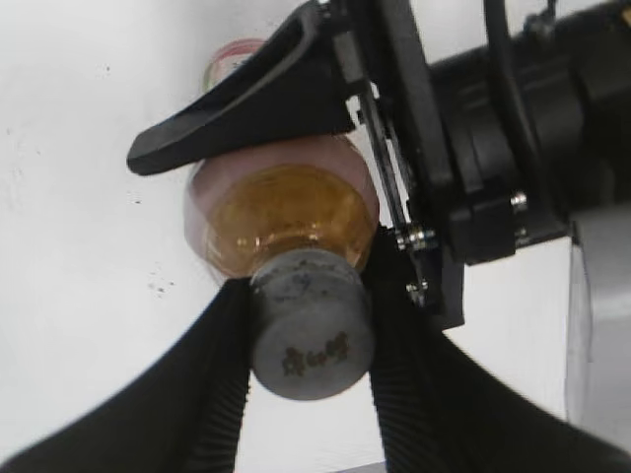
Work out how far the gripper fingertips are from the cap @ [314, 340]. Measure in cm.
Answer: About 1.9 cm straight-line.
